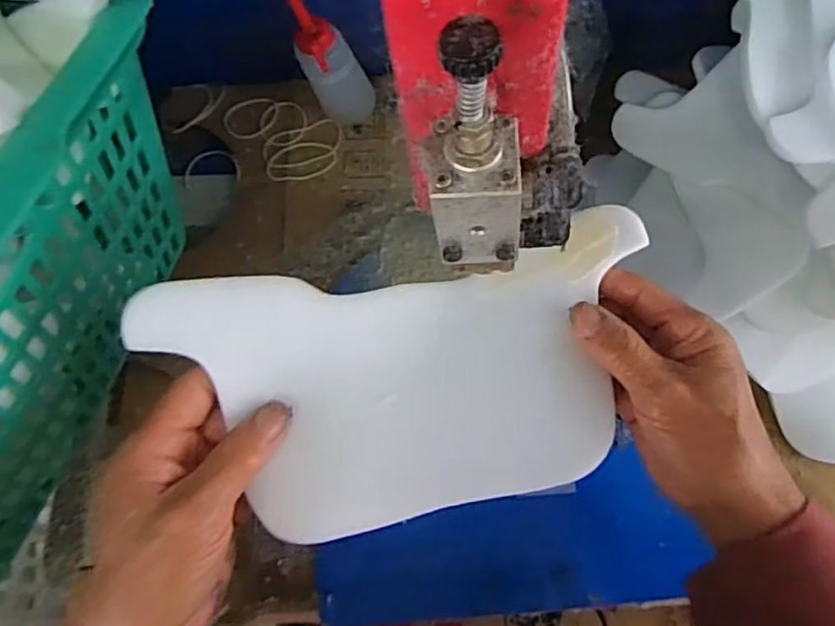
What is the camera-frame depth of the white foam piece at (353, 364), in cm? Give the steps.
Opposite edges: (121, 338), (647, 245)
True size across the view ≈ 27.2 cm
Size in pixels = √((647 - 121)² + (338 - 245)²) = 534 px
Focal length ≈ 640 px
Depth = focal length · true size / size in pixels = 640 · 27.2 / 534 = 32.6 cm
